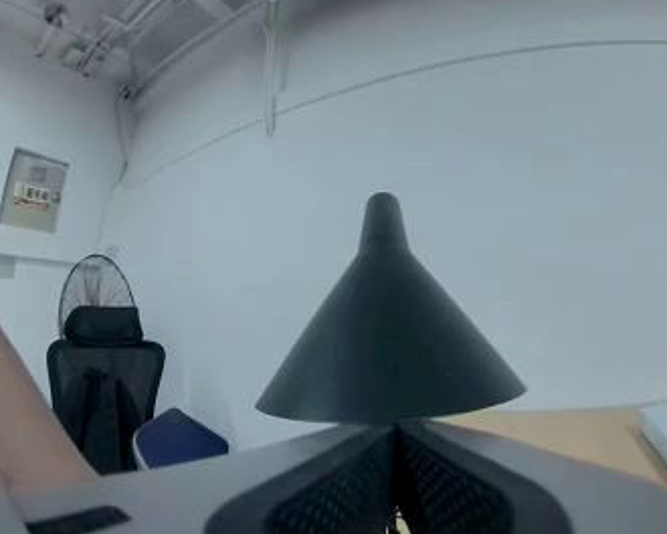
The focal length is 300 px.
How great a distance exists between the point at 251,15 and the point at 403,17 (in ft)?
3.887

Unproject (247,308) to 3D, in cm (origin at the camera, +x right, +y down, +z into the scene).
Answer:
(-42.8, 20.2, 152.6)

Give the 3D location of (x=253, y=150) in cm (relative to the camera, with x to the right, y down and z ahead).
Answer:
(-44.9, -62.9, 164.5)

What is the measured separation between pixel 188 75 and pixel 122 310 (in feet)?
6.227

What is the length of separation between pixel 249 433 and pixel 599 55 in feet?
7.713

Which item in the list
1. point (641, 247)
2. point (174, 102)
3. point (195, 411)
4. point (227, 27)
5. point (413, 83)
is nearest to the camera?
point (641, 247)

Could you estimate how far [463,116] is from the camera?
1.062 metres

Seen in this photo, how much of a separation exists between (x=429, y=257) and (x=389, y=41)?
1.110 meters

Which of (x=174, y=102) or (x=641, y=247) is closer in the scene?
(x=641, y=247)

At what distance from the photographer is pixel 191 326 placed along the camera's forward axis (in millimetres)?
1759

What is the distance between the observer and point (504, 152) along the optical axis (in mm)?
967

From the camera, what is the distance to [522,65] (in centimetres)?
95.2

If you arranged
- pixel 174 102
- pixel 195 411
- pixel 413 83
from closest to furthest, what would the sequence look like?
pixel 413 83 → pixel 195 411 → pixel 174 102

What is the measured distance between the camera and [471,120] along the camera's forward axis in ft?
3.421

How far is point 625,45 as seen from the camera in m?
0.722

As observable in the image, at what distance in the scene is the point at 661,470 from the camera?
1.008 ft

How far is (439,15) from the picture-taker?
118.1 cm

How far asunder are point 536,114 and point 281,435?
1756 mm

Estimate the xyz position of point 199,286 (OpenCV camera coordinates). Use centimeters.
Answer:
(-77.4, 10.6, 175.0)

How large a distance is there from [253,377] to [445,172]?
50.08 inches

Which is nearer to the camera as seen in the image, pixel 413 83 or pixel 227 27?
pixel 413 83

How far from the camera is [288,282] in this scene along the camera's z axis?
1.407 metres

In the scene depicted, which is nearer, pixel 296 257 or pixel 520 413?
pixel 520 413
